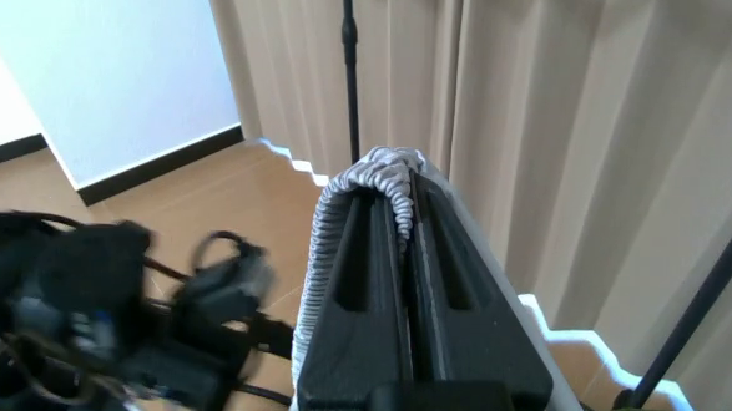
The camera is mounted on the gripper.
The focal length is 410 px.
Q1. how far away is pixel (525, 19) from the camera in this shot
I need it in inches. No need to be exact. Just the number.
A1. 31

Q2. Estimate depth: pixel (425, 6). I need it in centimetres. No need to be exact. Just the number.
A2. 88

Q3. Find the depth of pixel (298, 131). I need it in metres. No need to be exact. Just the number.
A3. 1.62

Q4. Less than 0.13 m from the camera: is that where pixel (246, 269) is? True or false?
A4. false

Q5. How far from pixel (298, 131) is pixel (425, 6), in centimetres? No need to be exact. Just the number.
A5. 85

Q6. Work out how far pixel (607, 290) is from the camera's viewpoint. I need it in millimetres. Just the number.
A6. 969

